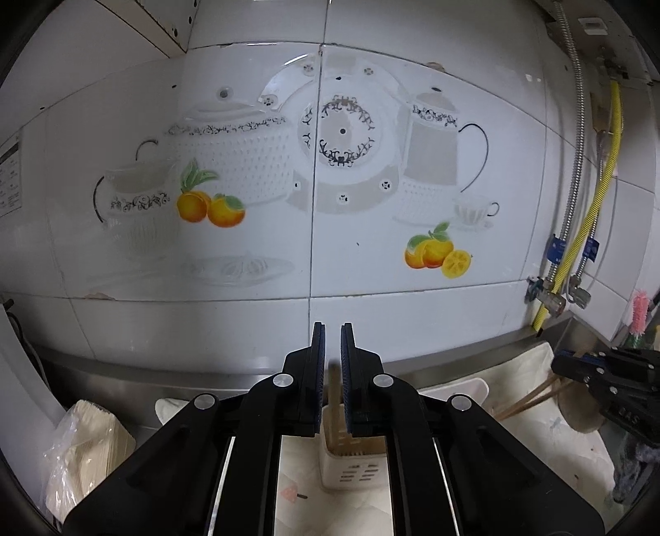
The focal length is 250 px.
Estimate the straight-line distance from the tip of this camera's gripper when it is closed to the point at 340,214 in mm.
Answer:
130

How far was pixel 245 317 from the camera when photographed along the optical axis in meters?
0.255

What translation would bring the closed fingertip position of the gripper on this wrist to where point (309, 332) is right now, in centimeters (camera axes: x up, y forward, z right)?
(-3.9, 14.8, -2.6)

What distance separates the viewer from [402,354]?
0.327 meters

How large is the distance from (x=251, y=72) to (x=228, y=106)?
0.037m

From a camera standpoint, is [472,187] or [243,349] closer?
[472,187]

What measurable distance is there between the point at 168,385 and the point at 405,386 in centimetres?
30.3

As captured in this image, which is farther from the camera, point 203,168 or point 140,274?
point 140,274

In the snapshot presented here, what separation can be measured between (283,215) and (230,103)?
0.113 metres

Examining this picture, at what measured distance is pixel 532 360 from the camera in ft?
1.252

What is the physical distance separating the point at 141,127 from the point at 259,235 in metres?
0.159

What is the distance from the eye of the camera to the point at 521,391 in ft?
1.179

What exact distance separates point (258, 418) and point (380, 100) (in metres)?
0.243

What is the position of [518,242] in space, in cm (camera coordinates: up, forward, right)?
(3.5, 29.5, 26.9)

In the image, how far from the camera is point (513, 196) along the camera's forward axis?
0.263 m

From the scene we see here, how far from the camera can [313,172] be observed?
8.28 inches

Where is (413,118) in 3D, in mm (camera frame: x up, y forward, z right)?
(141, 205, 78)

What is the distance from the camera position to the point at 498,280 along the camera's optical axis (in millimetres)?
315

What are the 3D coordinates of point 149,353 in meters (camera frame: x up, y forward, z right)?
(-0.112, 0.249, -0.233)

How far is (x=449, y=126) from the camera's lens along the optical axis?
21.3 cm

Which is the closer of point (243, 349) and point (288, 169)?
point (288, 169)

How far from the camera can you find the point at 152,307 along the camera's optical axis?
0.744 ft

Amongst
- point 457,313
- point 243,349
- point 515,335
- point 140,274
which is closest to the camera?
point 140,274

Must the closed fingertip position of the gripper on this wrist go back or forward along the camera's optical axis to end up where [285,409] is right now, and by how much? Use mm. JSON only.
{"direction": "back", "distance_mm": 60}

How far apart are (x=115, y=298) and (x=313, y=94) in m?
0.298

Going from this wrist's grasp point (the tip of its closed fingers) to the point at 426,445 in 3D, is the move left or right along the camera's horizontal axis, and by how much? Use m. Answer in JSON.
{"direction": "right", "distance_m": 0.024}

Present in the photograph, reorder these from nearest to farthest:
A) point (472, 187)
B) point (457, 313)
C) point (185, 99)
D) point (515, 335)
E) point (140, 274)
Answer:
1. point (185, 99)
2. point (140, 274)
3. point (472, 187)
4. point (457, 313)
5. point (515, 335)
